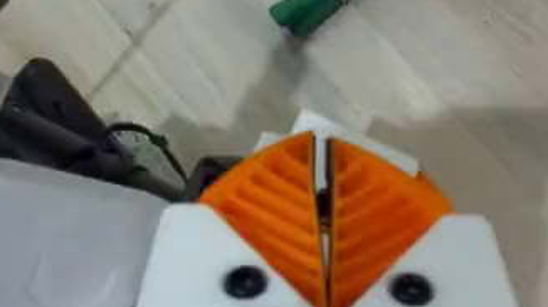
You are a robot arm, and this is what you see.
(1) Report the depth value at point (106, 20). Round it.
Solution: The camera is separated from point (106, 20) by 47 centimeters.
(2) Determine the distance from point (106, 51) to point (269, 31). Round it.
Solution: The distance separating point (106, 51) and point (269, 31) is roughly 13 centimeters.
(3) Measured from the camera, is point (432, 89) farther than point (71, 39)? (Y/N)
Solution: N
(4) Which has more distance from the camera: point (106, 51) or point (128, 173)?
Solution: Between point (128, 173) and point (106, 51), the one lying at greater depth is point (106, 51).
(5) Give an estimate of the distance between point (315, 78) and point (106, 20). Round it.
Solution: Measured point to point, point (315, 78) and point (106, 20) are 17 centimeters apart.
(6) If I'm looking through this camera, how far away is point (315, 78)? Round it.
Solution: In this image, the depth of point (315, 78) is roughly 42 centimeters.
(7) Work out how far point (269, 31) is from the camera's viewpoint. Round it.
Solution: Relative to the camera, point (269, 31) sits at a depth of 43 centimeters.
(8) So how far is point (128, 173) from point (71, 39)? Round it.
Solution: From point (128, 173) to point (71, 39) it is 24 centimeters.
